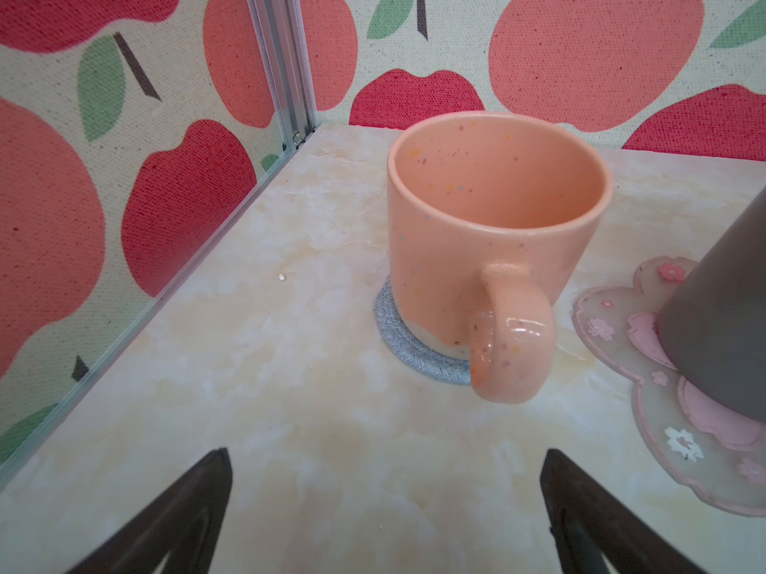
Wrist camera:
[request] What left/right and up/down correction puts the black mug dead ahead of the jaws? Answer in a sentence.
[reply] Translate 159 millimetres to the right and 9 millimetres up.
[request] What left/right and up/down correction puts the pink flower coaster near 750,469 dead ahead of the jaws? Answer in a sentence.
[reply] Translate 165 millimetres to the right and 48 millimetres down.
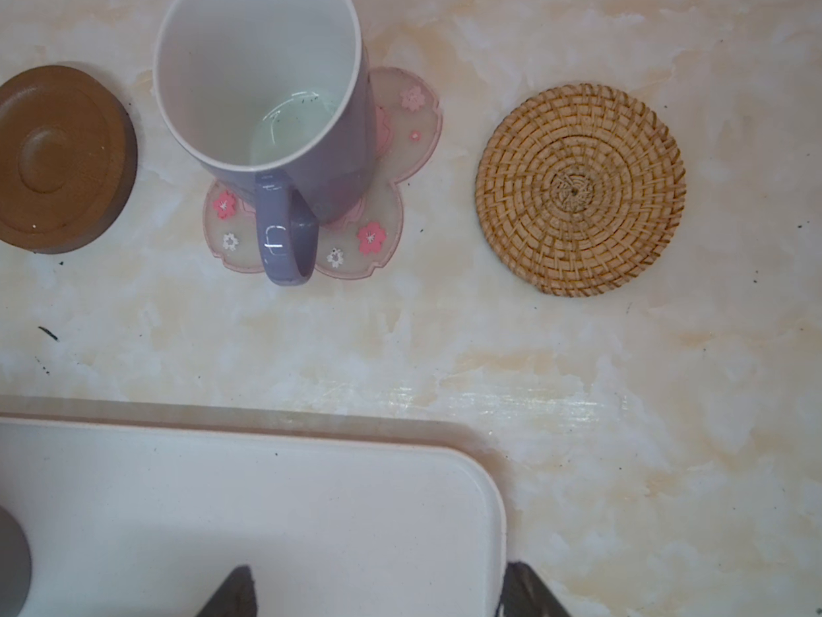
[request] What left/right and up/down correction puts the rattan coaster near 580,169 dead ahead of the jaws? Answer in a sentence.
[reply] Translate 111 millimetres to the right and 58 millimetres up.
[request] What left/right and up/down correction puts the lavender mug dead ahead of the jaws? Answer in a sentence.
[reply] Translate 62 millimetres to the left and 104 millimetres up.
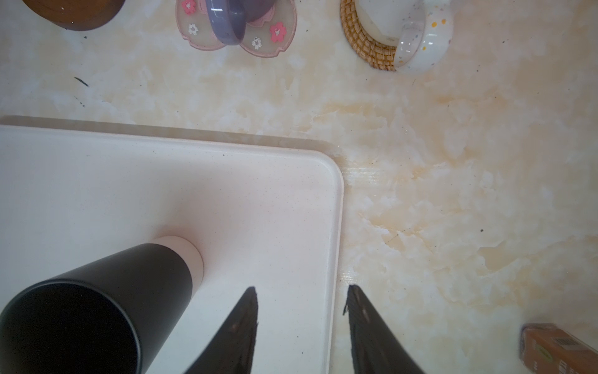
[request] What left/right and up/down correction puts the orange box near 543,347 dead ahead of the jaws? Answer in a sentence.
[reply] Translate 241 millimetres to the right and 144 millimetres down.
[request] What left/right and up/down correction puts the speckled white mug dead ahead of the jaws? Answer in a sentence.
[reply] Translate 74 millimetres to the right and 112 millimetres up.
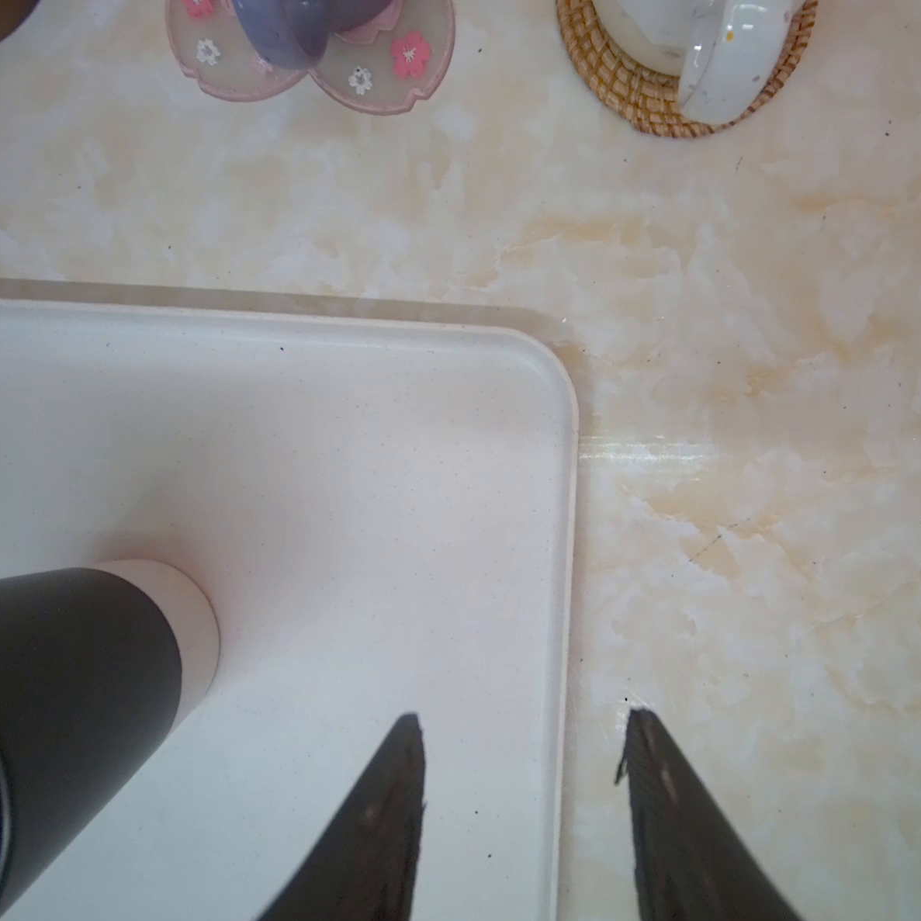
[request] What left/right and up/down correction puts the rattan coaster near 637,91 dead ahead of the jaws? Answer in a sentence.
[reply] Translate 47 millimetres to the right and 115 millimetres up.
